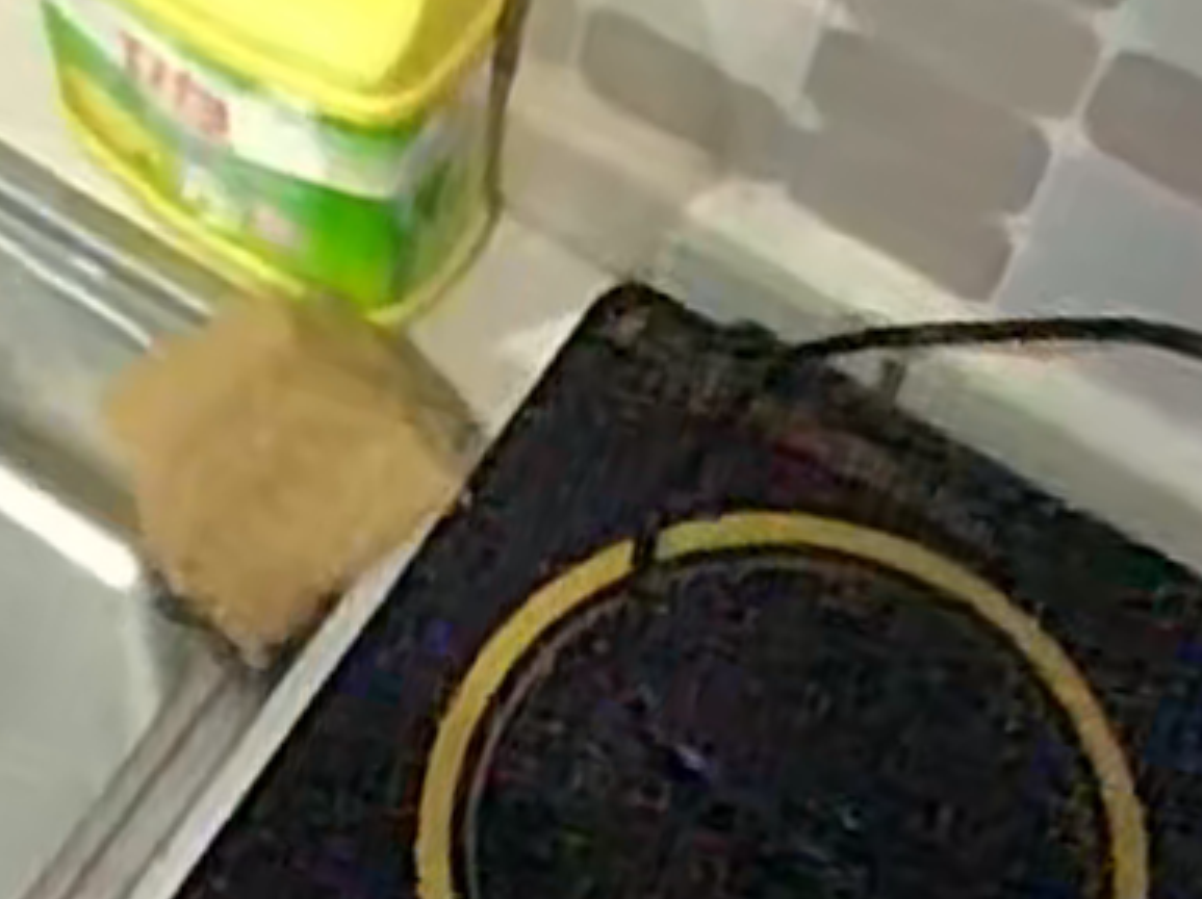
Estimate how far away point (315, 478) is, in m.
0.718
